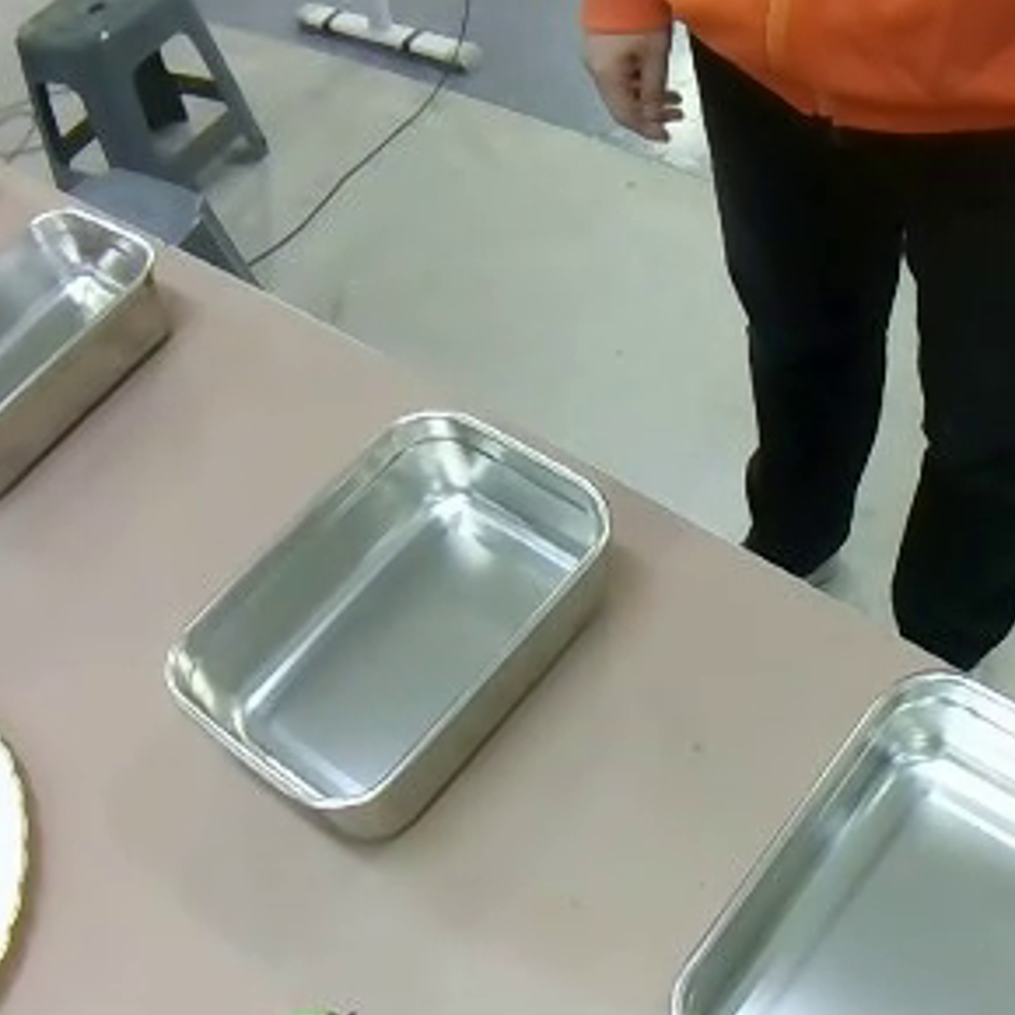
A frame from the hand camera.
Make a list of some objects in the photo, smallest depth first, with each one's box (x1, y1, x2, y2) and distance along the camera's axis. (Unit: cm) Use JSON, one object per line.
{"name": "rectangular metal tray", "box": [168, 413, 609, 840], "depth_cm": 57.2}
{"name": "gray plastic stool", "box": [74, 172, 259, 284], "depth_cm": 145.6}

